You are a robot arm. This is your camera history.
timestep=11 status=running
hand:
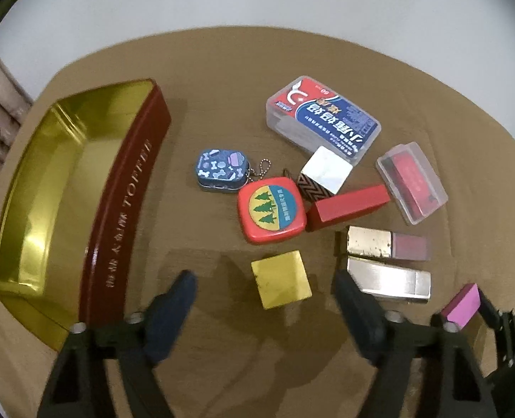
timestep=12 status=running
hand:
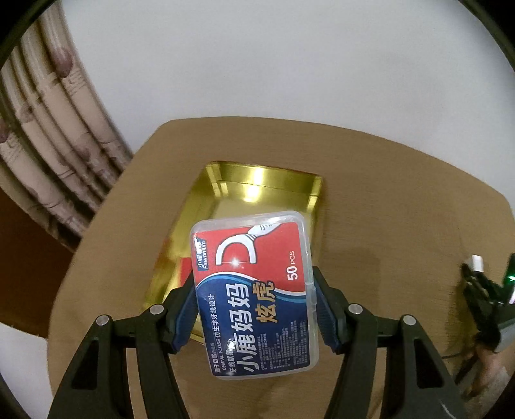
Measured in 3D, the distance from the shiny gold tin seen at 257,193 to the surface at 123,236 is 25.5 centimeters.
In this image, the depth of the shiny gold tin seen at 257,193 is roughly 31.3 centimeters.
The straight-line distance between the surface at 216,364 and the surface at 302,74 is 46.9 centimeters.
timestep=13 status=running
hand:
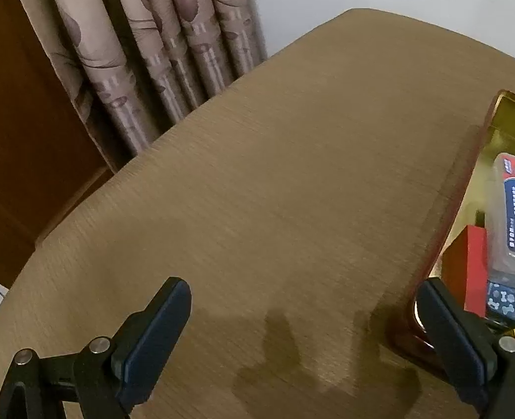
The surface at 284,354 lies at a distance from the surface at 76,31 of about 59.2 centimeters.
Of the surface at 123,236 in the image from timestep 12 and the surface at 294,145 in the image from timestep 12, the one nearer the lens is the surface at 123,236 in the image from timestep 12.
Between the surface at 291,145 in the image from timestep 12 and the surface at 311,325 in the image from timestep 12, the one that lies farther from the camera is the surface at 291,145 in the image from timestep 12.
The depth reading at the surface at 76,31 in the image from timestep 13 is 41.6 centimeters.
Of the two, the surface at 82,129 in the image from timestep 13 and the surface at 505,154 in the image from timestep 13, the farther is the surface at 82,129 in the image from timestep 13.
